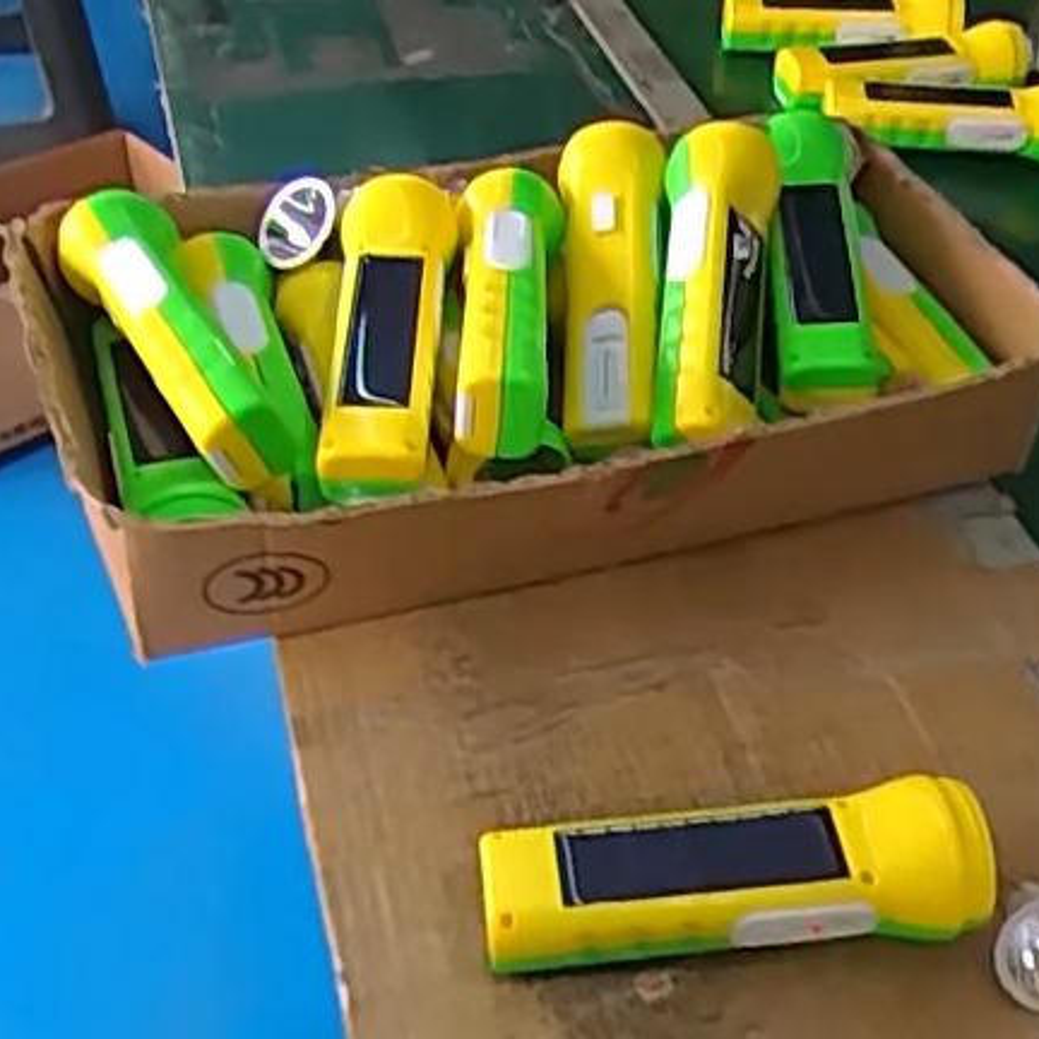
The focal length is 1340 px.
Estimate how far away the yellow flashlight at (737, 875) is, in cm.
44.5
